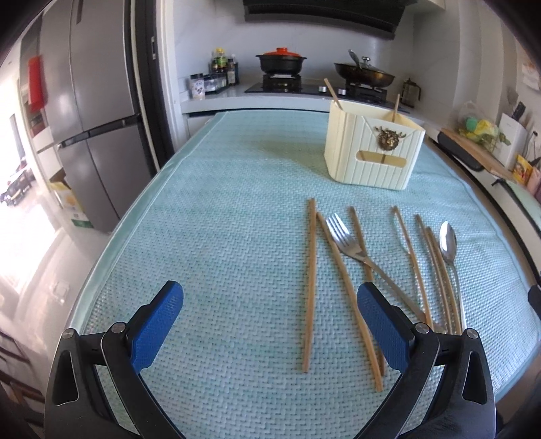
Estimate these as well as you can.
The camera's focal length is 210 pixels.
[request] Say which is nearer to the lens: the spot at pixel (137, 121) or the spot at pixel (345, 143).
[reply] Should be the spot at pixel (345, 143).
[request] Determine whether the spot at pixel (317, 177) is located at a distance greater than 6 inches from the camera.
[reply] Yes.
[request] camera to the spot at pixel (179, 265) distance pls
No need to be exact.
[reply] The camera is 9 inches from the spot at pixel (179, 265).
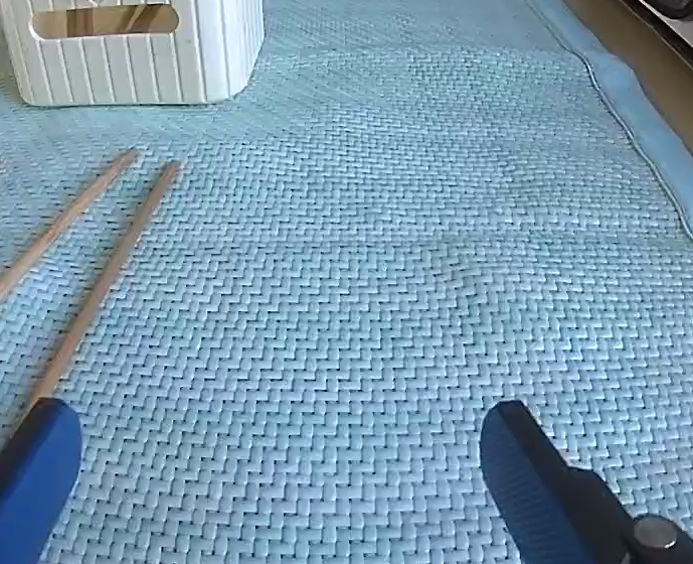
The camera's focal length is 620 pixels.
[request] Say which is nearer to the lens: the spot at pixel (144, 145) or the spot at pixel (612, 365).
[reply] Should be the spot at pixel (612, 365).
[request] Determine whether the spot at pixel (583, 403) is located at a distance greater than 4 inches from the camera.
[reply] Yes.
[request] camera to the spot at pixel (640, 85) distance pls
No need to be exact.
[reply] The camera is 16 inches from the spot at pixel (640, 85).
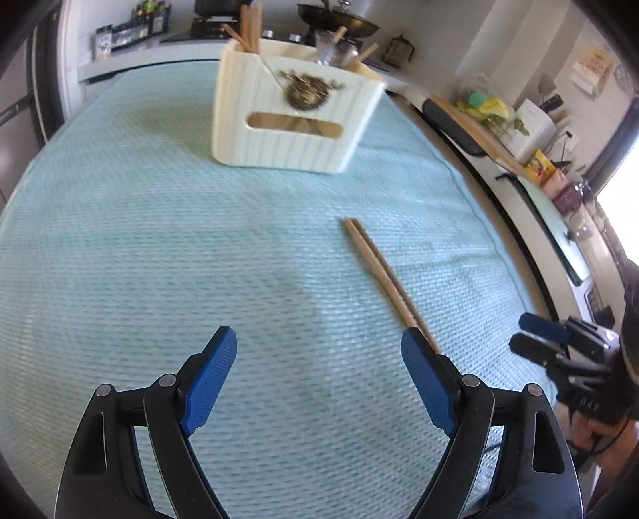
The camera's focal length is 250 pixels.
[request] Say which is nearer to the lens: the spot at pixel (414, 256) or the spot at pixel (264, 455).
[reply] Should be the spot at pixel (264, 455).
[request] Determine whether the spot at pixel (244, 231) is located at a distance greater than 16 inches from the camera.
[reply] No.
[request] camera to the spot at pixel (350, 452) distance pls
No need to be exact.
[reply] The camera is 5 inches from the spot at pixel (350, 452).
